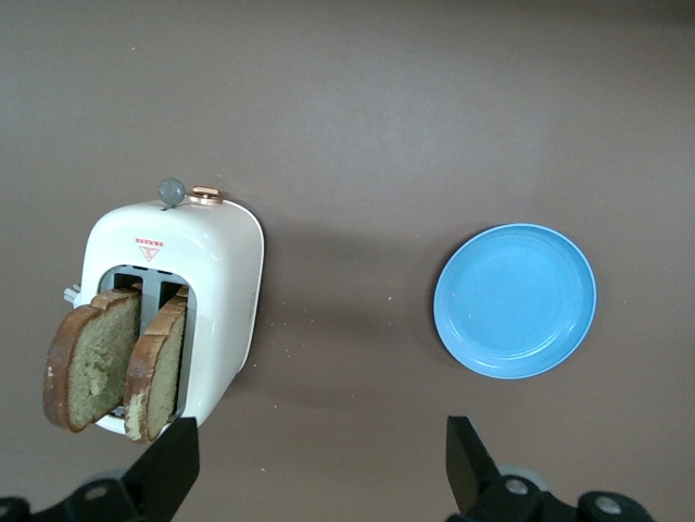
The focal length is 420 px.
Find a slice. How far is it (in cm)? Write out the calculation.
Location: (95, 337)
Endpoints: (71, 431), (106, 291)
Size in pixels = sqrt((106 - 71)^2 + (431 - 291)^2) = 144 px
Real size ≈ 11.1 cm
Distance from the camera = focal length * real size / size in pixels = 420 * 11.1 / 144 = 32.4 cm
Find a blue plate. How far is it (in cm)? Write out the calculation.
Location: (515, 294)
Endpoints: (434, 301), (595, 301)
Size in pixels = 595 - 434 = 161 px
Real size ≈ 19.7 cm
Distance from the camera = focal length * real size / size in pixels = 420 * 19.7 / 161 = 51.4 cm
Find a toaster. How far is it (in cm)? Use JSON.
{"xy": [199, 241], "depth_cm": 36.1}
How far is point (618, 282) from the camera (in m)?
0.53
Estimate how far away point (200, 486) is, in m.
0.59
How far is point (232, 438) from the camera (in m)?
0.58
